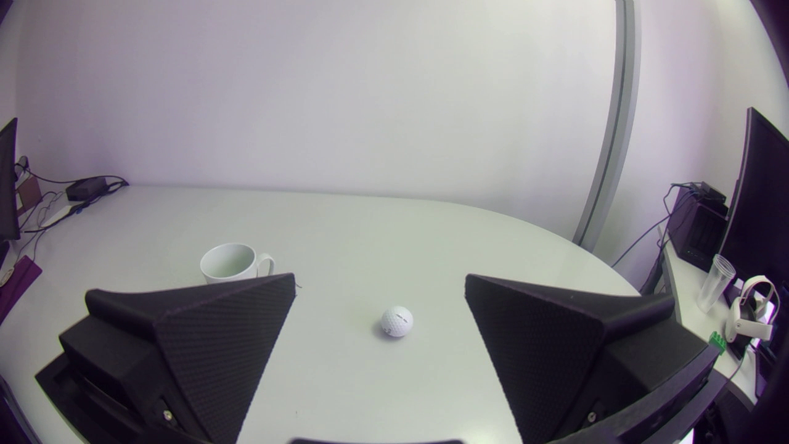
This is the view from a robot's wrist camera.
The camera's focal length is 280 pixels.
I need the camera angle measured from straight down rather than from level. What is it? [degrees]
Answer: 61 degrees.
